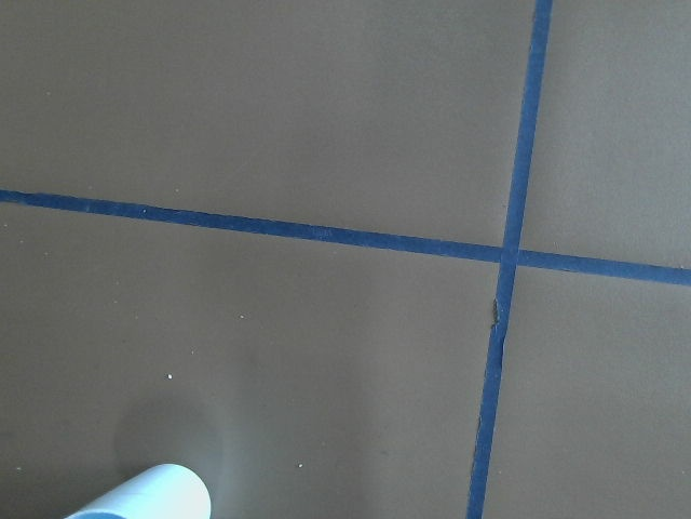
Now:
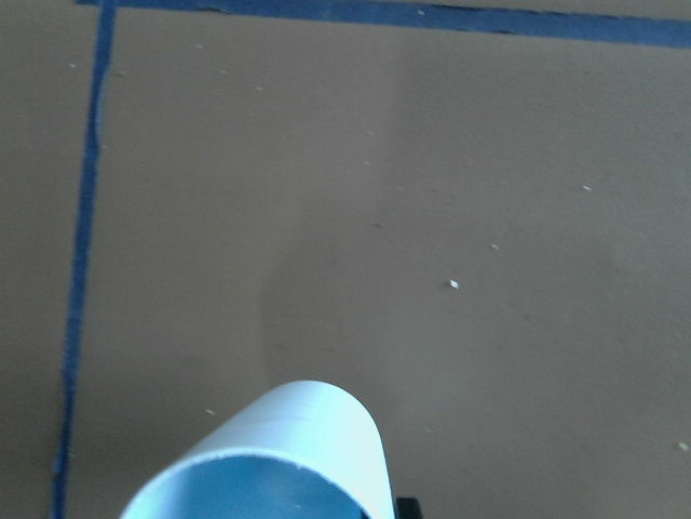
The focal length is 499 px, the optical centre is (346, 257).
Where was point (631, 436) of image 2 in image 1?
[277, 464]
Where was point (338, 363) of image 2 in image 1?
[103, 431]
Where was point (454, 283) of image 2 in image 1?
[170, 376]
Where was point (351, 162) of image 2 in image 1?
[104, 300]
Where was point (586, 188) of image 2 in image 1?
[242, 316]
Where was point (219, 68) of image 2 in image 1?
[16, 237]
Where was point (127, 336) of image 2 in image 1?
out of view
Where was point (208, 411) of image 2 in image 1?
[19, 469]
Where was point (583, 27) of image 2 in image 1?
[234, 221]
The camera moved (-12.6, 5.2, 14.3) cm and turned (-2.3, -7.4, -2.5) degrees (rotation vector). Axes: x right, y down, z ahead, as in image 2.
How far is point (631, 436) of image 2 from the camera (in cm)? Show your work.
Match in image 1: (277, 464)
Lens distortion: small
With the camera's turn undone = (277, 464) rotated by (2.3, 7.4, 2.5) degrees = (334, 437)
Shift in x = 334 - 631 = -297 px
Pixels from centre = 334 - 346 = -12 px
Depth = (focal length * move right - pixels from centre * move ahead) / shift = (499 * (-12.6) - (-12) * 14.3) / (-297) = (-6287.4 - (-171.6)) / (-297) = -6115.8 / (-297) = 20.6 cm
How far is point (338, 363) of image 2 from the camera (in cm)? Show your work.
Match in image 1: (103, 431)
Lens distortion: small
With the camera's turn undone = (103, 431) rotated by (2.3, 7.4, 2.5) degrees = (174, 392)
Shift in x = 174 - 338 = -164 px
Pixels from centre = 174 - 346 = -172 px
Depth = (focal length * move right - pixels from centre * move ahead) / shift = (499 * (-12.6) - (-172) * 14.3) / (-164) = (-6287.4 - (-2459.6)) / (-164) = -3827.8 / (-164) = 23.3 cm
